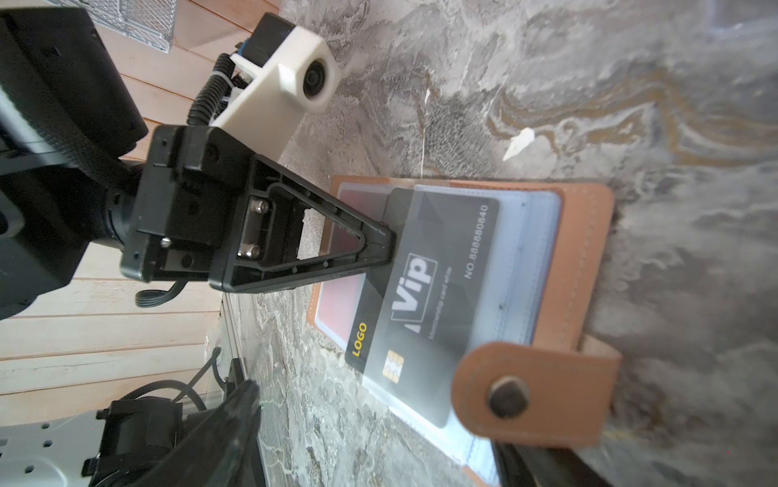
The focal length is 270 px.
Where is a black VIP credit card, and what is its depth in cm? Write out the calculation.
Position in the image: (411, 328)
Endpoints: (394, 395), (447, 194)
Span in the image = sqrt((447 - 394)**2 + (395 - 194)**2) = 208 px
True span ~ 9.0 cm
Depth = focal length * true span / span in the image = 270 * 9.0 / 208 = 11.7 cm
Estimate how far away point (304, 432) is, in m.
0.222
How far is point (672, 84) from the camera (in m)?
0.072
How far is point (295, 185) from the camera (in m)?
0.135
